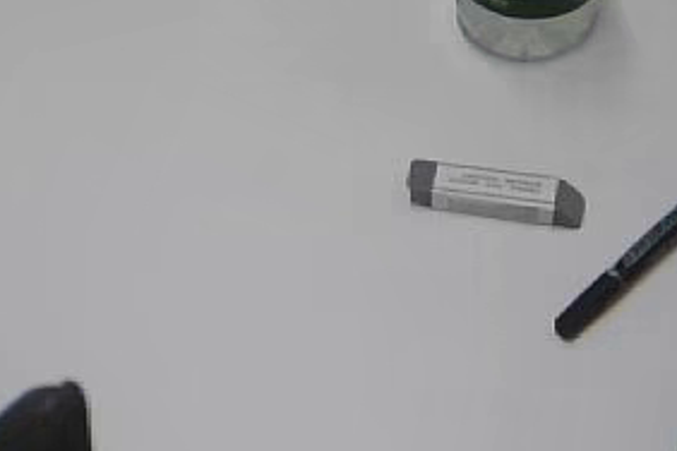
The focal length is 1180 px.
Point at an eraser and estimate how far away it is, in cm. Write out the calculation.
Pixel: (505, 195)
Endpoints: (410, 181), (583, 205)
Size in pixels = √((583 − 410)² + (205 − 181)²) = 175 px
Actual size ≈ 6.4 cm
Depth = focal length × actual size ÷ size in pixels = 1180 × 6.4 ÷ 175 = 43.2 cm
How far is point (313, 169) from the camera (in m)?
0.457
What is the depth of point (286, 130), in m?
0.471
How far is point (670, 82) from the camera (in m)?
0.478
